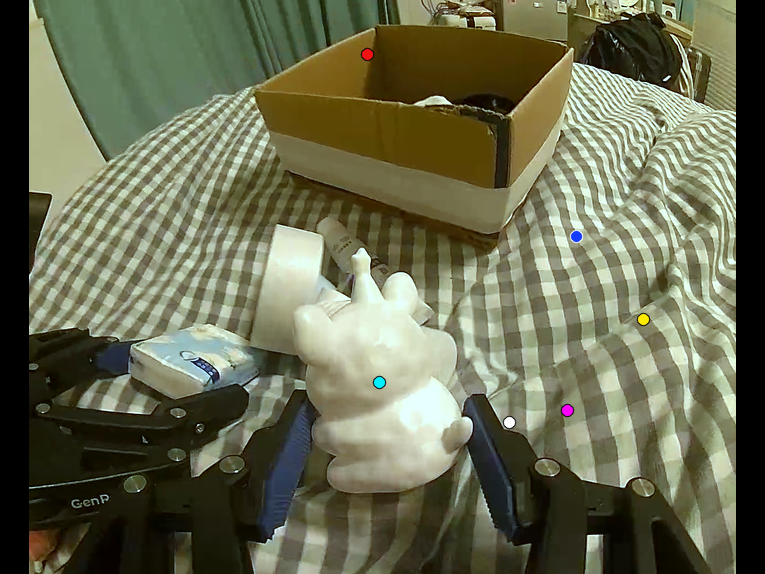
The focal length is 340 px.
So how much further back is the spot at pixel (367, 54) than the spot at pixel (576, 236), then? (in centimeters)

My estimate is 11.2 cm.

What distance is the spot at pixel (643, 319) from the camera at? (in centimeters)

The depth is 13.5 cm.

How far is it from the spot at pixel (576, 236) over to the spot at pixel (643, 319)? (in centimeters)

About 9.3 cm.

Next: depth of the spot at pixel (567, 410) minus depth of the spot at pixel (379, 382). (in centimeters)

2.4 cm, approximately.

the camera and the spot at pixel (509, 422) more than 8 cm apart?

Yes

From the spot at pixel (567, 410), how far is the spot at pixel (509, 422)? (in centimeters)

About 2.7 cm apart.

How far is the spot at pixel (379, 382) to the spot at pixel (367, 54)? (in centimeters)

About 36.9 cm apart.

